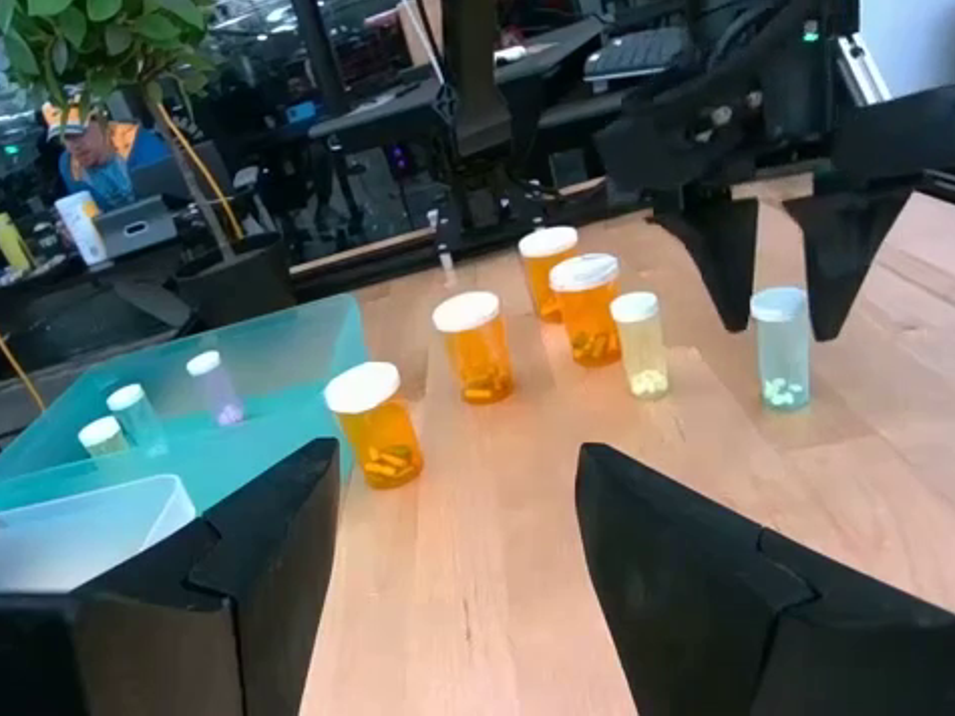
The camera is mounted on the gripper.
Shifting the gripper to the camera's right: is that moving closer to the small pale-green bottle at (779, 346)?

yes

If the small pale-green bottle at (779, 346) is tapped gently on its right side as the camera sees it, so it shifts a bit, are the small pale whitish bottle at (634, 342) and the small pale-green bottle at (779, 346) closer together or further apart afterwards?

closer together

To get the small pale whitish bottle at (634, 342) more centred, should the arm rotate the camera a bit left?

no

